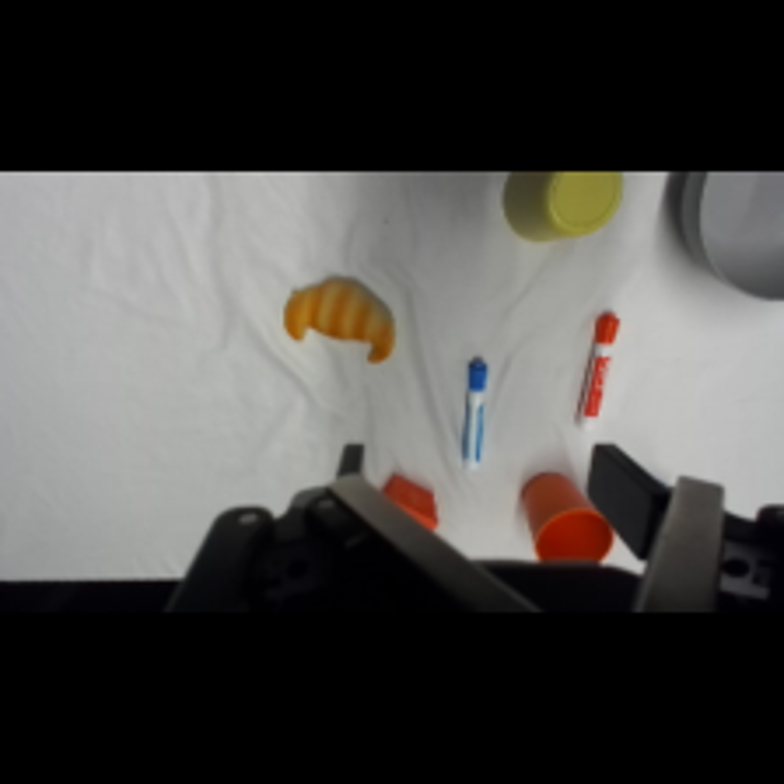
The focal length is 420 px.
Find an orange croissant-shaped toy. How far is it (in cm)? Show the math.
Position in the image: (341, 309)
Edges: (293, 299), (393, 331)
Apparent span = √((393 - 293)² + (331 - 299)²) = 105 px
Real span ≈ 10.0 cm
Depth = focal length × real span / apparent span = 420 × 10.0 / 105 = 40.0 cm
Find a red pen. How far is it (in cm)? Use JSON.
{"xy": [607, 323], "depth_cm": 42.4}
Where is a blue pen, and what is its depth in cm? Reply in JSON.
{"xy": [477, 372], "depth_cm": 44.1}
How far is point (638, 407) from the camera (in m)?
0.47
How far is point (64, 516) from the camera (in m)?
0.51
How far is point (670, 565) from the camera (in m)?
0.08
